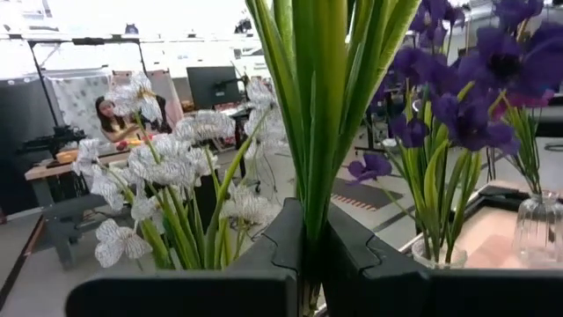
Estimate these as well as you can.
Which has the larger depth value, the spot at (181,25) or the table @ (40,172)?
spot at (181,25)

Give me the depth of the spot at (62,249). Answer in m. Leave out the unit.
2.32

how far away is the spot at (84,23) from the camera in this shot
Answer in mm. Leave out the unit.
3659

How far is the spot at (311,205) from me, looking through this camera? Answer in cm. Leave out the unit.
8

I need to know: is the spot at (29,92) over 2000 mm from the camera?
Yes.

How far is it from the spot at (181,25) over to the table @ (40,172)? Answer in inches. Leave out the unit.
120

